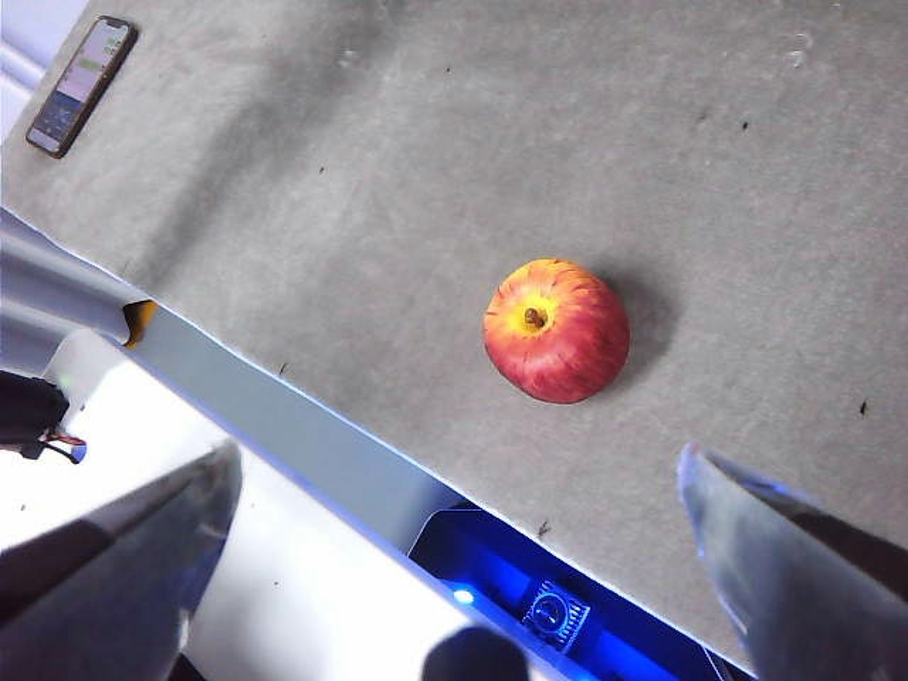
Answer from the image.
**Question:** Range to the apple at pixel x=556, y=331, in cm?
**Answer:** It's 29.8 cm away.

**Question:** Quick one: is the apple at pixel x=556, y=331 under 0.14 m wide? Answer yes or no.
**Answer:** Yes

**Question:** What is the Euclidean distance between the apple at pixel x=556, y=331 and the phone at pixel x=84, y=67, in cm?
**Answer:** ~65.7 cm

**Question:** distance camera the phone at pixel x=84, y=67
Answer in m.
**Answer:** 0.684 m.

